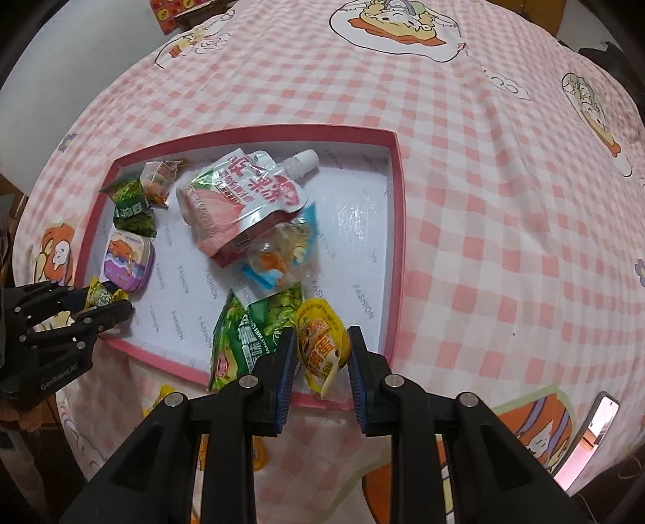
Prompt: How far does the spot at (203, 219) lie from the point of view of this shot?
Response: 138 mm

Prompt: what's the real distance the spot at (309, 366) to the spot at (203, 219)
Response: 106 mm

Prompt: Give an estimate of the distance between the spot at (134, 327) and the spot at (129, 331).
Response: 8 mm

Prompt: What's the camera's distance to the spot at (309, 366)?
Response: 103 mm

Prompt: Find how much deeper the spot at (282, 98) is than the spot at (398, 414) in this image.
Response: 162 mm

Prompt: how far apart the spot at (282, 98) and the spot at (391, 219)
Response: 197 mm

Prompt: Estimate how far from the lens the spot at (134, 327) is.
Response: 161 mm

